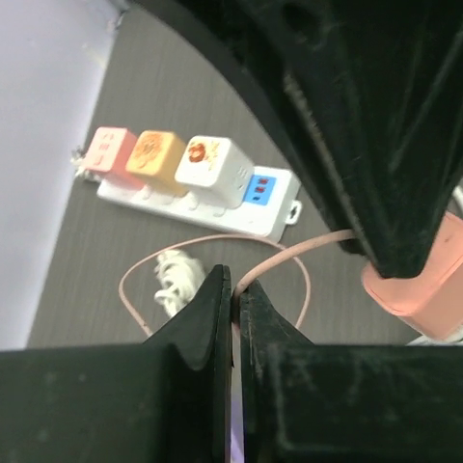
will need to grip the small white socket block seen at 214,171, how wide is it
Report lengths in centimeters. 7
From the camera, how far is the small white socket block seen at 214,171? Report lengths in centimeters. 42
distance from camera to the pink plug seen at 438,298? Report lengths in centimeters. 15
